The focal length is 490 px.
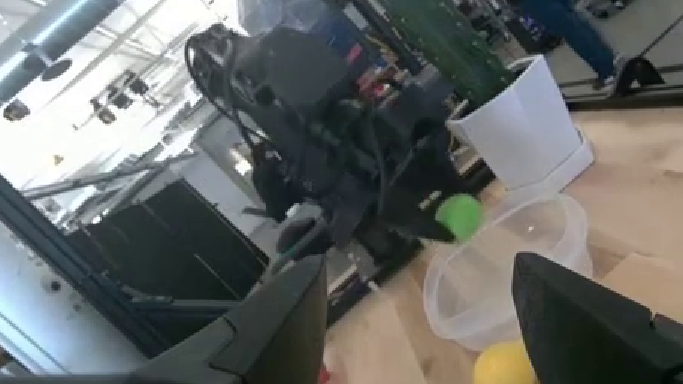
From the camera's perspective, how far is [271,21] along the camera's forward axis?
1.386 meters

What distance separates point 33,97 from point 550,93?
486.3 cm

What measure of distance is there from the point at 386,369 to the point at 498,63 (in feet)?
1.258

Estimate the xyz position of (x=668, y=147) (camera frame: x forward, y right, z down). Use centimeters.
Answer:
(46.7, 33.5, -4.6)

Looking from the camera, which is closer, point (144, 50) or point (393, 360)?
point (393, 360)

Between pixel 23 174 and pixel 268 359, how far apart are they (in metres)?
5.281

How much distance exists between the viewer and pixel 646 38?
3.327 meters

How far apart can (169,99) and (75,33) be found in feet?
3.877

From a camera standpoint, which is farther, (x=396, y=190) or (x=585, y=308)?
(x=396, y=190)

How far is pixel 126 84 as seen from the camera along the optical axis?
15.788ft

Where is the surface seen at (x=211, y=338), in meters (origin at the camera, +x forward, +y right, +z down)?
(0.069, -0.018, 0.020)

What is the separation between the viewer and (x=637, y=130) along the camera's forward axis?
53.9 cm

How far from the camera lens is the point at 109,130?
479.9cm

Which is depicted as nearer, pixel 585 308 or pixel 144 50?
pixel 585 308

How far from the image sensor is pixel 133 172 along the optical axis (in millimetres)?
4910

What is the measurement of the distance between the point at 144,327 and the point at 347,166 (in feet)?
1.600

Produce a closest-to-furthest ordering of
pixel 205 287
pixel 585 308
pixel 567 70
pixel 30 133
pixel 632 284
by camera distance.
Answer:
pixel 585 308 → pixel 632 284 → pixel 567 70 → pixel 30 133 → pixel 205 287

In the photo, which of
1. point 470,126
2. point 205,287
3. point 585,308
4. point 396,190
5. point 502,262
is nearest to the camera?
point 585,308

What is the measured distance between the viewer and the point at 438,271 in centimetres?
53.2

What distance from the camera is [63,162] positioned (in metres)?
4.657

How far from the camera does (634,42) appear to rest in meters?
3.448

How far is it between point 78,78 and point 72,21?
43.84 inches

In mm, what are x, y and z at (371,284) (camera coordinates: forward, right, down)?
(759, 49, 145)
